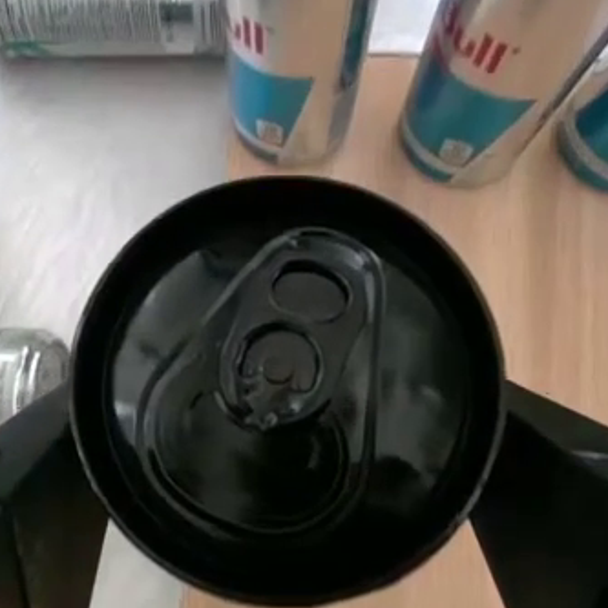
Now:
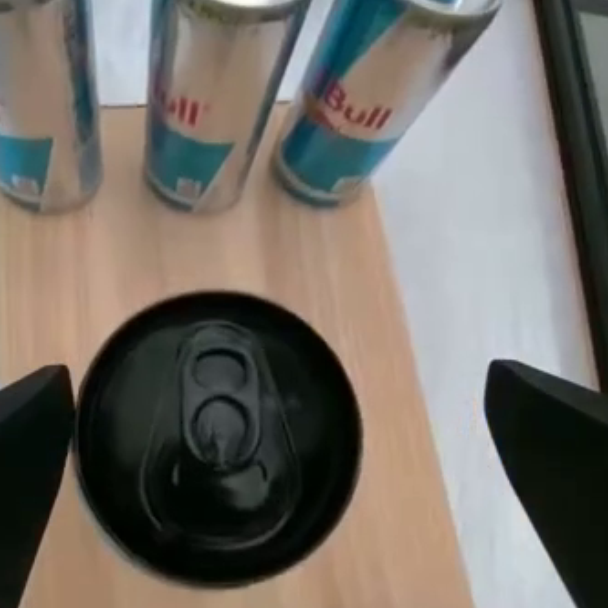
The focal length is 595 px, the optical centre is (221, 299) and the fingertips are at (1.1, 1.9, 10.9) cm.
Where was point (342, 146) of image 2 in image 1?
out of view
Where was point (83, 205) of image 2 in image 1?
[323, 161]
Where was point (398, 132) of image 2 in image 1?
out of view
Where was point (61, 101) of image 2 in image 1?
[336, 34]
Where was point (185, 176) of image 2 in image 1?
[455, 137]
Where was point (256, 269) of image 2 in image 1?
[518, 255]
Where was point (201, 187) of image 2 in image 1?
[473, 152]
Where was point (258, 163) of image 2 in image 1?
[543, 132]
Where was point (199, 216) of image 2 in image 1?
[455, 188]
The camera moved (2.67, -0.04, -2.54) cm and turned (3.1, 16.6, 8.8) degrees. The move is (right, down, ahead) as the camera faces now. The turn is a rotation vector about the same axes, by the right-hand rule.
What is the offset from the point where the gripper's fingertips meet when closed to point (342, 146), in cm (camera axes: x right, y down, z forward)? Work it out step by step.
Same point in image 1: out of view, so can't triangulate
Depth ≈ 25.2 cm
Right of the camera = (x − centre x) × depth / focal length = (342 − 221) × 25.2 / 595 = 5.1 cm
Down from the camera = (y − centre y) × depth / focal length = (146 − 299) × 25.2 / 595 = -6.5 cm
From the fingertips = (right, down, depth) − fingertips = (5.1, -6.5, 25.2) − (1.1, 1.9, 10.9) = (4.0, -8.4, 14.3) cm
Between the fingers? no
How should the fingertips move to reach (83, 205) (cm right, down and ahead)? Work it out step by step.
Same point in image 1: (323, 161)
Lens distortion: small
With the camera's turn undone = (323, 161) rotated by (-3.1, -16.6, -8.8) degrees = (130, 194)
Disparity in x = 130 − 83 = 47 px
Pixels from centre = 130 − 221 = -91 px
Depth = (focal length × move right − pixels from centre × move ahead) / disparity = (595 × 2.67 − (-91) × (-2.54)) / 47 = (1588.65 − 231.14) / 47 = 1357.51 / 47 = 28.9 cm
Right of the camera = (x − centre x) × depth / focal length = (83 − 221) × 28.9 / 595 = -6.7 cm
Down from the camera = (y − centre y) × depth / focal length = (205 − 299) × 28.9 / 595 = -4.6 cm
From the fingertips = (right, down, depth) − fingertips = (-6.7, -4.6, 28.9) − (1.1, 1.9, 10.9) = (-7.8, -6.5, 18.0) cm
Between the fingers? no
